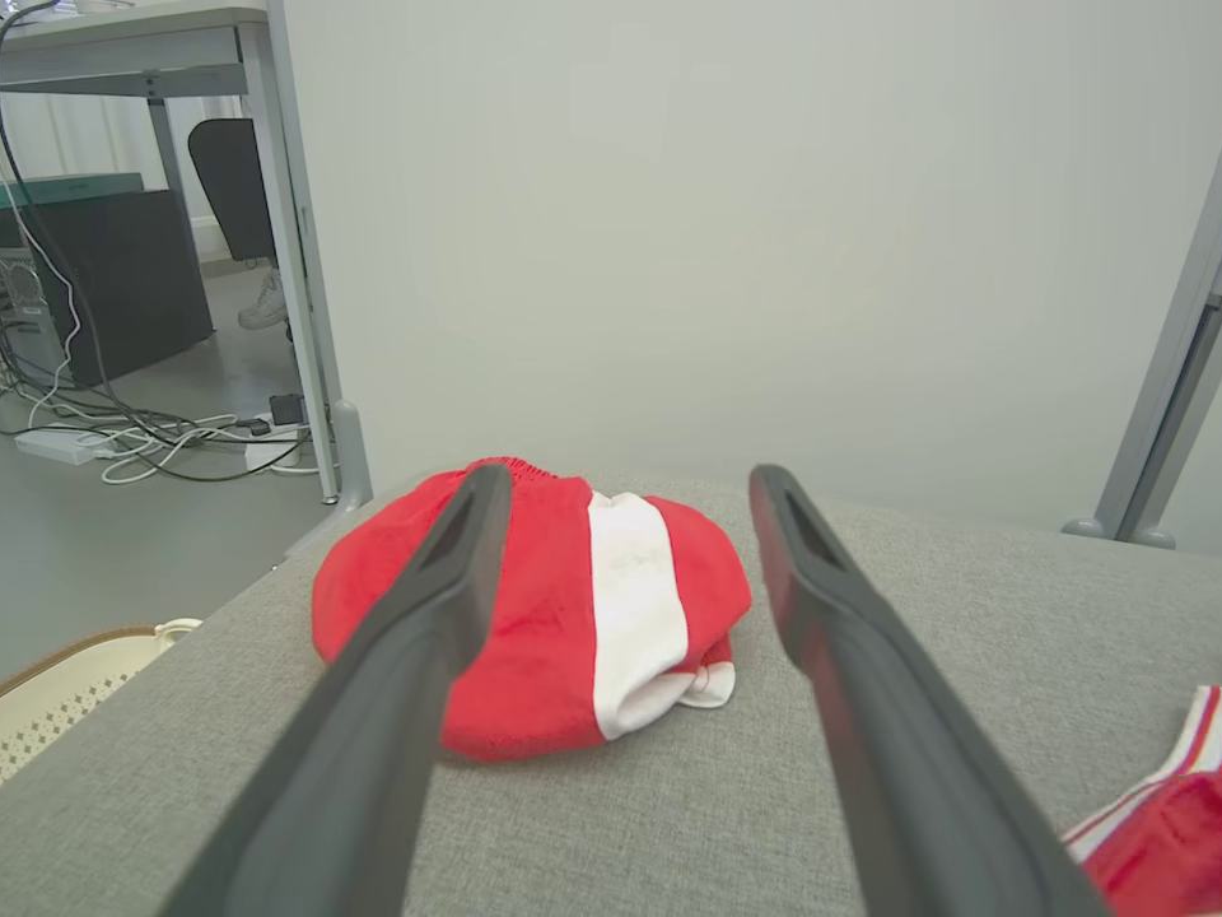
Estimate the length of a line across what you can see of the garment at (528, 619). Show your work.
Physical size ≈ 12.9 cm
Opposite edges: (490, 759), (567, 478)
Size in the image = √((567 − 490)² + (759 − 478)²) = 291 px
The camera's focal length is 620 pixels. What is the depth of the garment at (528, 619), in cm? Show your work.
Distance from the camera = focal length × physical size ÷ size in the image = 620 × 12.9 ÷ 291 = 27.5 cm
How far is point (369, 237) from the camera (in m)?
0.776
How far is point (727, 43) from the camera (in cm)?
58.8
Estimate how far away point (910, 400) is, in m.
0.665
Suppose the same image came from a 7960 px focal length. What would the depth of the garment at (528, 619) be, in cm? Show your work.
Distance from the camera = focal length × physical size ÷ size in the image = 7960 × 12.9 ÷ 291 = 352.9 cm
